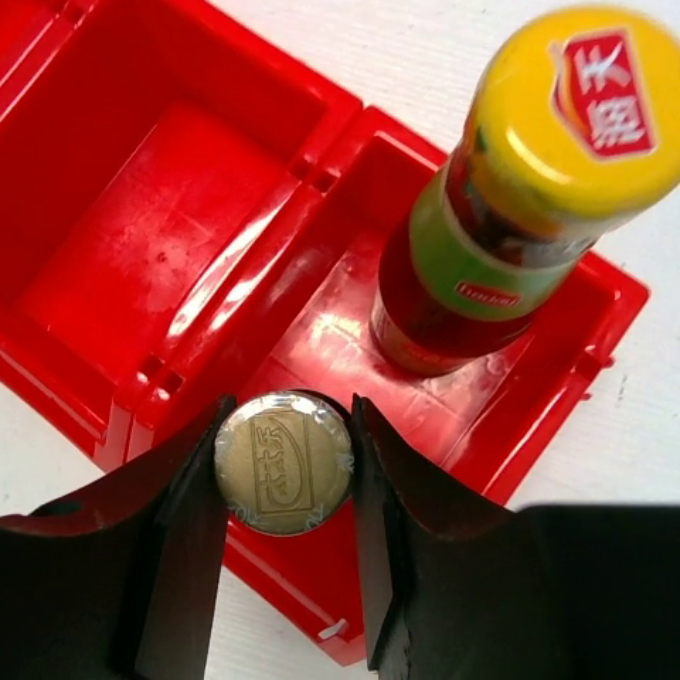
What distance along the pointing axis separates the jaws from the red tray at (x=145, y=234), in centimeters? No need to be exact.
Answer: approximately 14 cm
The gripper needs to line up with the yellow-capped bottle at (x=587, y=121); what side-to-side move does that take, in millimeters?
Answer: right: 44 mm
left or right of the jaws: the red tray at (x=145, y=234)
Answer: left
